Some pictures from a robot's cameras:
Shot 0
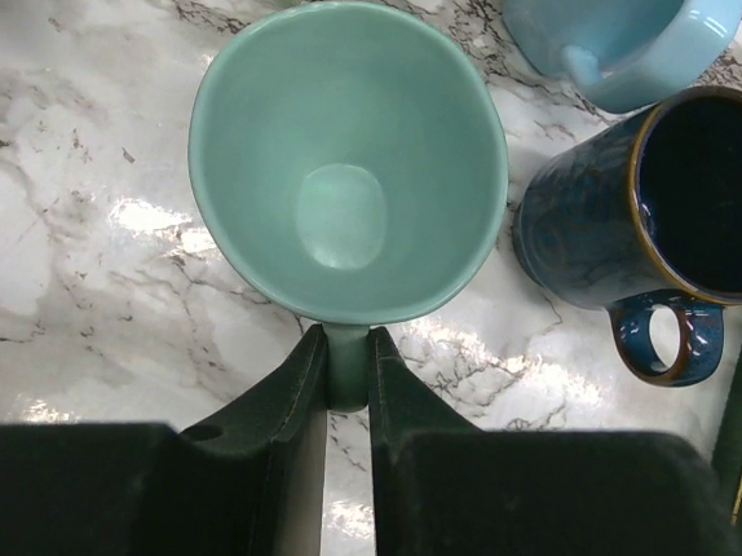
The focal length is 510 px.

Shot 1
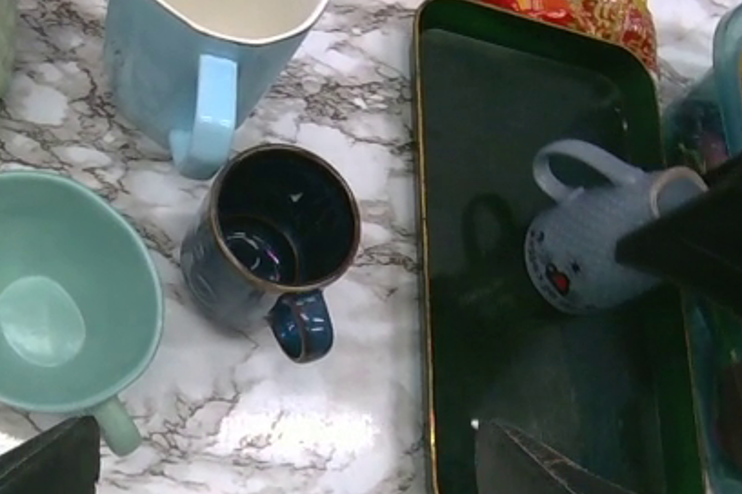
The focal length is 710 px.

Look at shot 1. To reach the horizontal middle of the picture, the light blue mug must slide right.
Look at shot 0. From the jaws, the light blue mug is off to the right as seen in the photo.
